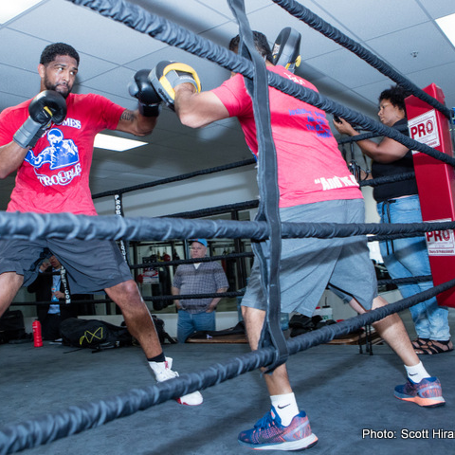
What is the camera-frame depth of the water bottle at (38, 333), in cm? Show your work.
Edge pixels: (36, 319), (38, 347)
Physical size across the line of sight ≈ 21.5 cm
Size in pixels = √((38 − 36)² + (347 − 319)²) = 28 px
Focal length ≈ 460 px
Depth = focal length × physical size / size in pixels = 460 × 21.5 / 28 = 353.2 cm
